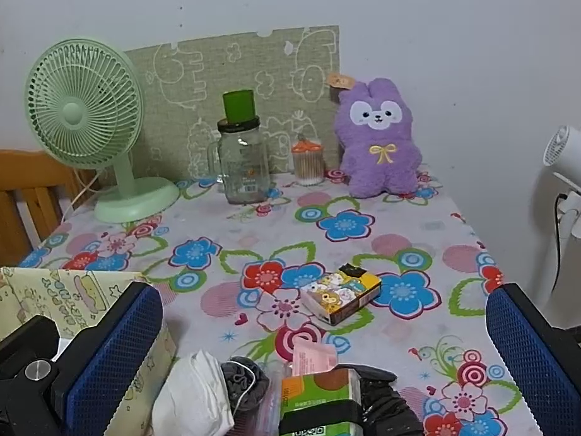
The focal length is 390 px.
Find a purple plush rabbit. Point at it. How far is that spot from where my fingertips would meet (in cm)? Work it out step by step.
Where the fingertips would meet: at (327, 282), depth: about 12.9 cm
Purple plush rabbit: at (378, 141), depth: about 64.2 cm
Forward = object depth - fingertip depth = 64.2 - 12.9 = 51.3 cm
Right of the fingertips: about 9.0 cm
Down from the fingertips: about -9.4 cm
Total distance = sqrt(forward^2 + right^2 + down^2) = sqrt(51.3^2 + 9.0^2 + (-9.4)^2) = 52.9 cm
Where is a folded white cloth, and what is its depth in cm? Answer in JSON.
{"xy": [192, 406], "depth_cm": 21.7}
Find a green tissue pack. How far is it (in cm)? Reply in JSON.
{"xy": [322, 418], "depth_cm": 22.0}
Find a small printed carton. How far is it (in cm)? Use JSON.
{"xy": [342, 292], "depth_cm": 38.6}
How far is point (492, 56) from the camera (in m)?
0.716
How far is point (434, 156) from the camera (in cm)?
78.7
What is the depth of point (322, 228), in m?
0.561
